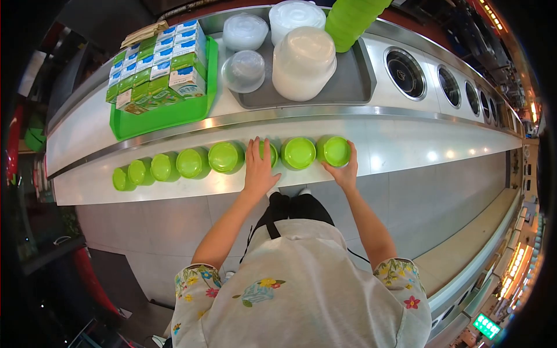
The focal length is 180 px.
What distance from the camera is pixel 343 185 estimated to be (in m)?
0.504

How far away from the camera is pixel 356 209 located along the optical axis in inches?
18.43

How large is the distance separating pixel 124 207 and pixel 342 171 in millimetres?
1871

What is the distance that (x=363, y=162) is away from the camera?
583 millimetres

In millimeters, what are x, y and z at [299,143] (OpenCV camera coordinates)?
(56, -87, 516)

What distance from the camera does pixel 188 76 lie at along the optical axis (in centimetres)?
32.0

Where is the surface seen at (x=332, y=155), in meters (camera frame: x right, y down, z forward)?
(0.156, -0.055, 0.512)

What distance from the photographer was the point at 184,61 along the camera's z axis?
315 millimetres

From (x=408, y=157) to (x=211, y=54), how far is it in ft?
2.600

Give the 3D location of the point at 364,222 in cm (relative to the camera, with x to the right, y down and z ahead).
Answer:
(22.2, 12.7, 41.7)

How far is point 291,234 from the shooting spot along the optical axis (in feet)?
1.422

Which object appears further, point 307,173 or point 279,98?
point 307,173

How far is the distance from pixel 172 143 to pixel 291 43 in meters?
0.500

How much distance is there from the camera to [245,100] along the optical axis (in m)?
0.436

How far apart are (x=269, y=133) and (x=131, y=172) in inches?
20.76

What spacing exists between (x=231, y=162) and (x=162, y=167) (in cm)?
24.5

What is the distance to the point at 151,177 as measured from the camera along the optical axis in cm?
49.6

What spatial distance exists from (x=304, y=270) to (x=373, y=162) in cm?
46.7

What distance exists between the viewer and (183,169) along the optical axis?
0.504 metres
